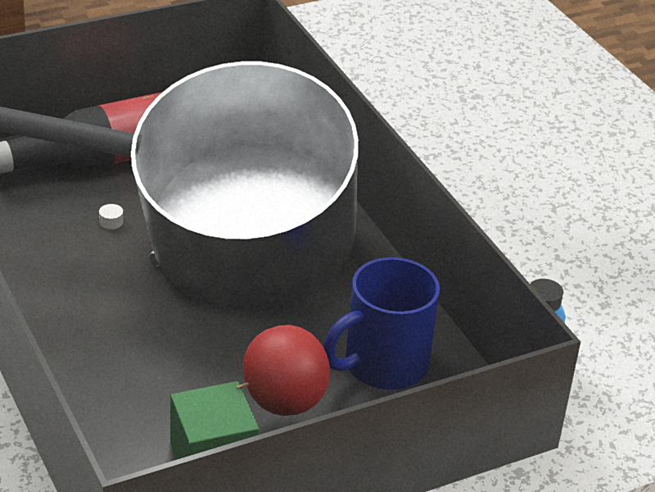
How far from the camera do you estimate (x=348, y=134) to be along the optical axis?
1.439 m

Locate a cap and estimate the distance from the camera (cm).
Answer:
(110, 216), 152.4 cm

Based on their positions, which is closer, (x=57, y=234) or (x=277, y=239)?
(x=277, y=239)

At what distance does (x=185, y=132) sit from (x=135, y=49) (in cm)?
18.3

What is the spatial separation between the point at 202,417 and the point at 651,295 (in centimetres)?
48.2

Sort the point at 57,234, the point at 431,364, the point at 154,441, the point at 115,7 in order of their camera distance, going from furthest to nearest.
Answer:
1. the point at 115,7
2. the point at 57,234
3. the point at 431,364
4. the point at 154,441

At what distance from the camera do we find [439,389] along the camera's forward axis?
122.2cm

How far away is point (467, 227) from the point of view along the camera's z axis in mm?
1389

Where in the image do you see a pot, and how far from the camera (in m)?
(236, 180), 1.525 m

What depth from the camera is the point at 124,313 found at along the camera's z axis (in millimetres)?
1436

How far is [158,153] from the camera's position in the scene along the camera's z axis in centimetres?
148.1

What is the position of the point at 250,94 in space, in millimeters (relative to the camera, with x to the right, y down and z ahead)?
(-72, -141, 1495)

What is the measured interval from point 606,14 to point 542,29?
170.4 centimetres

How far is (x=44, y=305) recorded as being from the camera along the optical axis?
1438 mm

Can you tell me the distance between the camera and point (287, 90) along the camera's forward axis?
1.480 m

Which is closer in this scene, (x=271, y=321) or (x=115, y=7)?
(x=271, y=321)

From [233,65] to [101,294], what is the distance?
9.51 inches

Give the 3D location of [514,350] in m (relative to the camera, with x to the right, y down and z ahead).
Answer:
(0.160, 0.089, 1.363)

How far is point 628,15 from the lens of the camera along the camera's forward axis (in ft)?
11.572
